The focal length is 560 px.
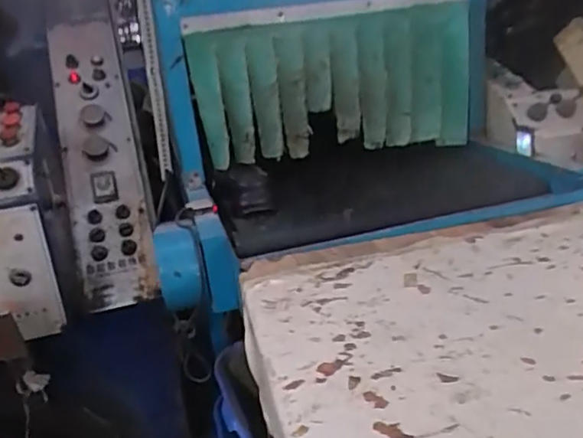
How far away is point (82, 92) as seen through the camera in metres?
1.60

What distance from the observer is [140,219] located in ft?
4.57

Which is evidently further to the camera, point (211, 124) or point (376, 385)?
point (211, 124)

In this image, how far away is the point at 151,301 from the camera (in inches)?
50.29

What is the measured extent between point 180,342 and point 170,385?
107mm

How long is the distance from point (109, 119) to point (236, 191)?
0.63 metres

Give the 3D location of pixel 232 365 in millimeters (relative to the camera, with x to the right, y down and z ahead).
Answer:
(-136, 340, 1309)

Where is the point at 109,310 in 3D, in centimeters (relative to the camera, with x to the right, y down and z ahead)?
(-40.9, 20.5, 126.3)

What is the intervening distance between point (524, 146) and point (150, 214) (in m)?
0.90

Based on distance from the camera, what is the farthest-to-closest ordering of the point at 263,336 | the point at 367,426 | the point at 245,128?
the point at 245,128, the point at 263,336, the point at 367,426

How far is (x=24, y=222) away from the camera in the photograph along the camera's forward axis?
1.03 m

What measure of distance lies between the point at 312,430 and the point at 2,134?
98.5 centimetres

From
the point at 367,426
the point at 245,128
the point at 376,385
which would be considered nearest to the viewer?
the point at 367,426

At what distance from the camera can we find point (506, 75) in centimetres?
124.4

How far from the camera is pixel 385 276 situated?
2.381 ft

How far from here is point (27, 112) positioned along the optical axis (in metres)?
1.25

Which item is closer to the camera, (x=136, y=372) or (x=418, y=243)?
(x=418, y=243)

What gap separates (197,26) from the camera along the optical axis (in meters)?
1.25

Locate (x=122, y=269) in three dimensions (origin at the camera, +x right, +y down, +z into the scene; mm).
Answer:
(-390, 118, 1302)

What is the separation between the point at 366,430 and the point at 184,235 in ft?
1.86

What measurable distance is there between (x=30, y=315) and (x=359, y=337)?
0.75 m

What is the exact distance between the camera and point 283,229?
1.03 meters
